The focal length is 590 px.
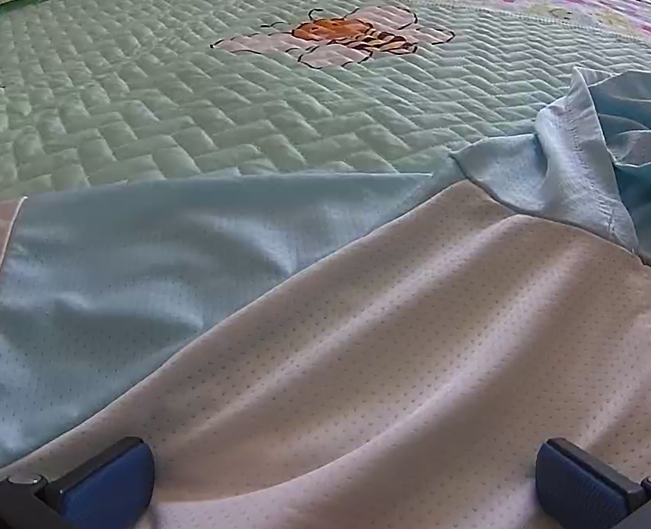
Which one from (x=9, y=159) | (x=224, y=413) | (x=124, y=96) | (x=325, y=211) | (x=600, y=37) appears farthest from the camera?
(x=600, y=37)

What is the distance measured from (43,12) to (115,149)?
360 mm

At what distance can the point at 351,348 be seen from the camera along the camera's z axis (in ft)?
0.50

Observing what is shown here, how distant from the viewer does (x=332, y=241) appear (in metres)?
0.20

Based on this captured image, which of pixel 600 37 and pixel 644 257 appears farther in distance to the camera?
pixel 600 37

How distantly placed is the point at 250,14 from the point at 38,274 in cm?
35.6

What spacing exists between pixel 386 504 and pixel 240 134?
7.60 inches

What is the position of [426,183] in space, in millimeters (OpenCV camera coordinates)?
(38, -31, 221)

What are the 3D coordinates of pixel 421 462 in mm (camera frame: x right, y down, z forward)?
(21, 44, 125)

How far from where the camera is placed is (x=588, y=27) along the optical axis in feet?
1.66

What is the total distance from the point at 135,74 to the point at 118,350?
243mm

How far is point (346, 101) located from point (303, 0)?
0.26 meters

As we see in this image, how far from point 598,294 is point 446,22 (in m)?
0.36

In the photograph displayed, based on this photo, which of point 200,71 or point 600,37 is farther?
point 600,37

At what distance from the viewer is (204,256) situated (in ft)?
0.62

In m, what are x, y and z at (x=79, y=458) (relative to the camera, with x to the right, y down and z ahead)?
(-0.058, 0.044, 0.124)

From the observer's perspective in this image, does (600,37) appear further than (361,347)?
Yes

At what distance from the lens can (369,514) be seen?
115mm

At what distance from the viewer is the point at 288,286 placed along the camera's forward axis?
6.80 inches

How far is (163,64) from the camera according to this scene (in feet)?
1.16

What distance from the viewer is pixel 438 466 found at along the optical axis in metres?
0.12

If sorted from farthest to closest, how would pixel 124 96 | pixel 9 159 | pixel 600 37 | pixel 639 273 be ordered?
pixel 600 37
pixel 124 96
pixel 9 159
pixel 639 273

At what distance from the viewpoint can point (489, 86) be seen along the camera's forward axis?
335 millimetres
